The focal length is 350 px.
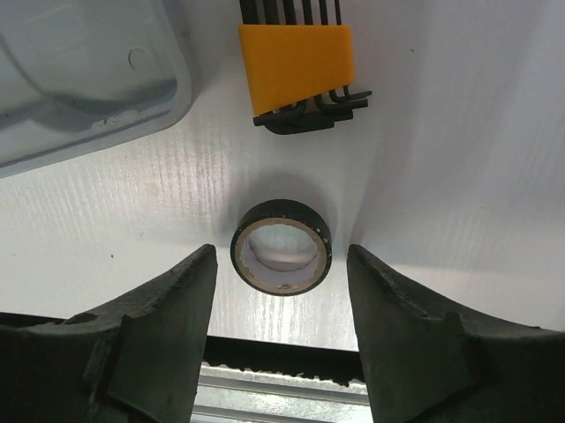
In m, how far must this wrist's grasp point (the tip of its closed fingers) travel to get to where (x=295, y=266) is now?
0.013

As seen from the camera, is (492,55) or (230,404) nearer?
(492,55)

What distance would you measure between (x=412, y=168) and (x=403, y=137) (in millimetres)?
13

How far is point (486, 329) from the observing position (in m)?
0.063

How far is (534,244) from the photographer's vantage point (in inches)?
5.47

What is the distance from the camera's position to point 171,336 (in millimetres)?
88

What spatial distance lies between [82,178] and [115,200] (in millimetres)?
16

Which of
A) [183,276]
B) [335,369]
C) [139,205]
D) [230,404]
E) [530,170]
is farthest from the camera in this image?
[230,404]

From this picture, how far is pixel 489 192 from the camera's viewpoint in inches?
5.14

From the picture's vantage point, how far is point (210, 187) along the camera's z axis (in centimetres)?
14.3

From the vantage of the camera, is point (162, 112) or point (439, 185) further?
point (439, 185)

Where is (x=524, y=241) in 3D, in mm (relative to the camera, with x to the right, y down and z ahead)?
(97, 12, 139)

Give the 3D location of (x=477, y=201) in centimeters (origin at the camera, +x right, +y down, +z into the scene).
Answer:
(7.4, -0.4, 13.3)

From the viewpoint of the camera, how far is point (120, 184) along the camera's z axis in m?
0.147

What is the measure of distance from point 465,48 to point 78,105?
5.37 inches

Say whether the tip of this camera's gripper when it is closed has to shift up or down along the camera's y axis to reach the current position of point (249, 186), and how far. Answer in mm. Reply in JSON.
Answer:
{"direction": "up", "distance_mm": 27}

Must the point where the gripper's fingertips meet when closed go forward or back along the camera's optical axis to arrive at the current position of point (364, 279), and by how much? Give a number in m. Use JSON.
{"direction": "back", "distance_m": 0.032}

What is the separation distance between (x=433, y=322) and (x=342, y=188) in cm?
7.4

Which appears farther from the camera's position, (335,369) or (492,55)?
(335,369)

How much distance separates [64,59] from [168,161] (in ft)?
0.161

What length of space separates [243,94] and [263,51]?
0.064 feet

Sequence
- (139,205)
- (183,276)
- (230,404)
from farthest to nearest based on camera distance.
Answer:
(230,404) → (139,205) → (183,276)

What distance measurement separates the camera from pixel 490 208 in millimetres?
134

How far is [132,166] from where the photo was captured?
142 millimetres

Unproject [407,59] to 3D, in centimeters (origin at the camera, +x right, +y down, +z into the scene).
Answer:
(4.0, -5.0, 11.2)

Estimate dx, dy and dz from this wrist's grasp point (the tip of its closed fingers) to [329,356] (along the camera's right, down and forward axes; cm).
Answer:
(2.6, 6.1, 3.5)

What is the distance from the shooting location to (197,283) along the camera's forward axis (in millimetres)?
114
